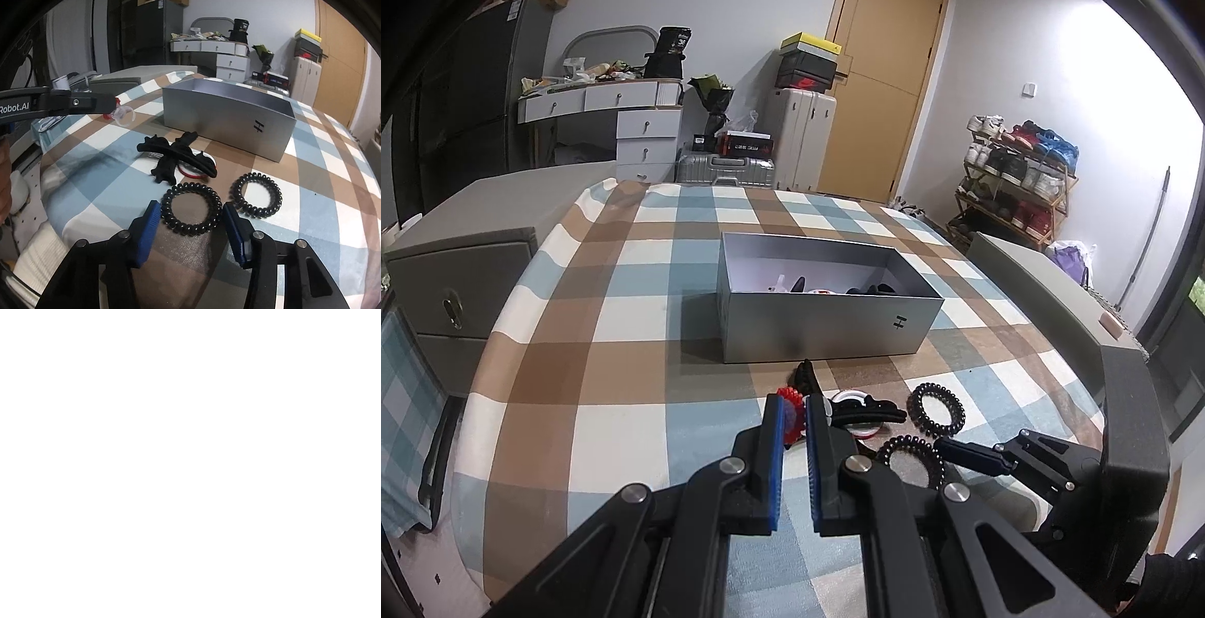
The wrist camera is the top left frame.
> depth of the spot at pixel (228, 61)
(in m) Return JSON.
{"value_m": 1.441}
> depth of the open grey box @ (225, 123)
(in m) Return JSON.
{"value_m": 0.186}
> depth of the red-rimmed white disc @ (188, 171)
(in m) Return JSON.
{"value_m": 0.158}
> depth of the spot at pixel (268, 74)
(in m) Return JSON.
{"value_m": 1.157}
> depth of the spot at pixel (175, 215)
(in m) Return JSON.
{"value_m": 0.120}
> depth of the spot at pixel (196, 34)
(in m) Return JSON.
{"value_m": 1.412}
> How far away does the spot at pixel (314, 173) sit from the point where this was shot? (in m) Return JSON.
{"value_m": 0.160}
